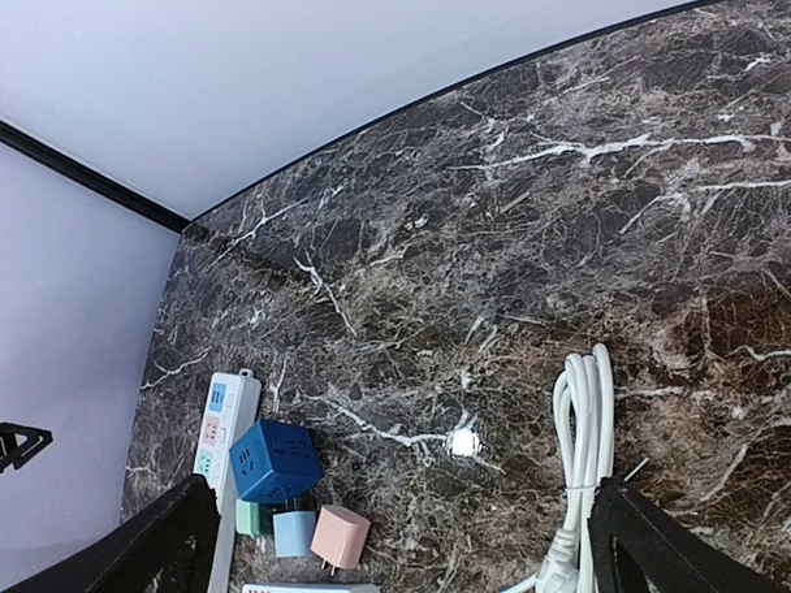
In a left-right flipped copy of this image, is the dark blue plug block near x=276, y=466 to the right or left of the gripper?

right

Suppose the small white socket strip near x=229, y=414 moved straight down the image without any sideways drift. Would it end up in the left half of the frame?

yes

